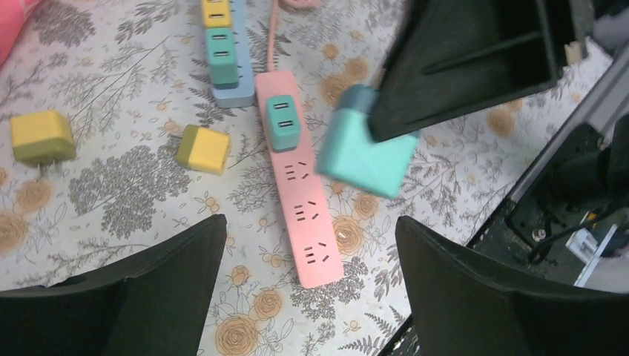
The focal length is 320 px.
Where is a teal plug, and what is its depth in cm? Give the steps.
Position in the image: (363, 162)
Opposite edges: (329, 125), (412, 155)
Span in pixels = sqrt((412 - 329)**2 + (155 - 125)**2) = 88 px
Actual span ~ 4.3 cm
Distance from the camera = focal length * actual span / span in pixels = 320 * 4.3 / 88 = 15.6 cm
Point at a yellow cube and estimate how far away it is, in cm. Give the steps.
Position in the image: (204, 151)
Opposite edges: (181, 143), (227, 156)
Span in pixels = sqrt((227 - 181)**2 + (156 - 143)**2) = 48 px
Actual span ~ 4.6 cm
Distance from the camera = focal length * actual span / span in pixels = 320 * 4.6 / 48 = 30.7 cm
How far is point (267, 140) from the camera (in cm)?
34.1
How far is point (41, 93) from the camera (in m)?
0.330
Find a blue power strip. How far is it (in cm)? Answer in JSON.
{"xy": [236, 96], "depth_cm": 33.6}
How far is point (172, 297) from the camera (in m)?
0.094
